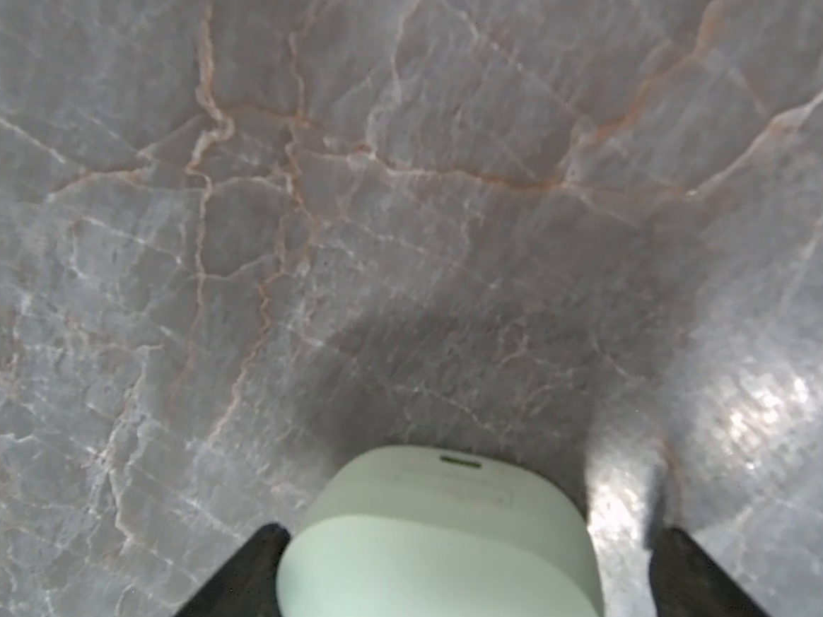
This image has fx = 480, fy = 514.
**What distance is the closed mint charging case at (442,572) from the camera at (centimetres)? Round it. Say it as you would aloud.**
eight centimetres

